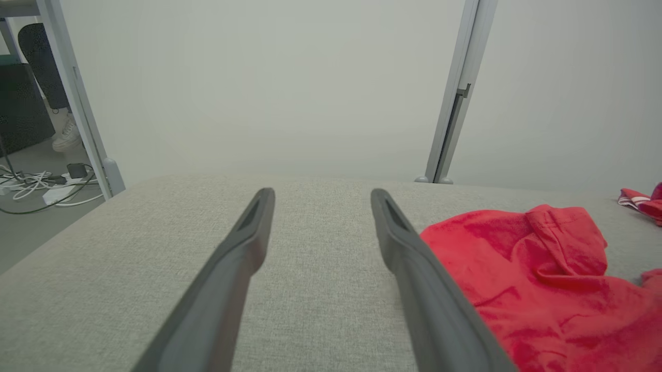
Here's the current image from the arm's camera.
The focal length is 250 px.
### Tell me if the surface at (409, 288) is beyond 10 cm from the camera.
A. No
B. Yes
A

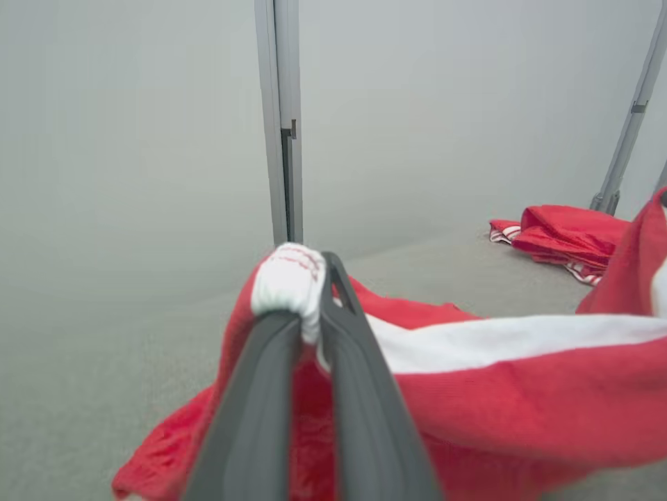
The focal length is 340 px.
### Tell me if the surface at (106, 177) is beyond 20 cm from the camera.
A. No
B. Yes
B

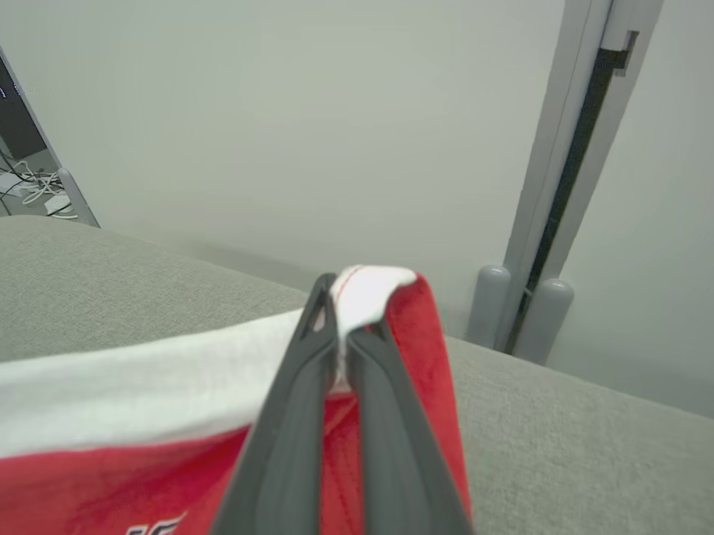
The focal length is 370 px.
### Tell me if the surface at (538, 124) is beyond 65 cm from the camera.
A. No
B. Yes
A

